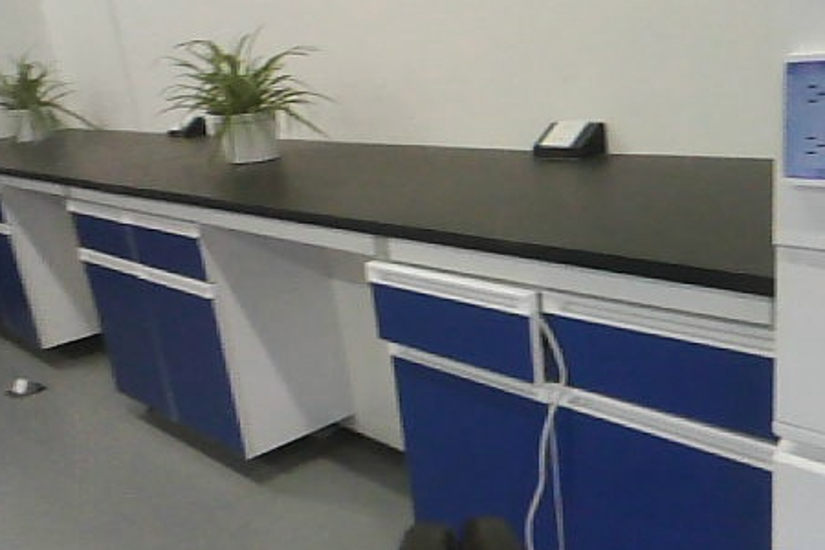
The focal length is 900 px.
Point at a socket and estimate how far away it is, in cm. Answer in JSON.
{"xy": [824, 85], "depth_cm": 76.8}
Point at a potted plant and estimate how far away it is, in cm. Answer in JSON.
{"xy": [241, 88], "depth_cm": 233.8}
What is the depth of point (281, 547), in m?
2.035
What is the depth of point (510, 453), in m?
1.476
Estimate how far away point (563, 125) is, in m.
2.014
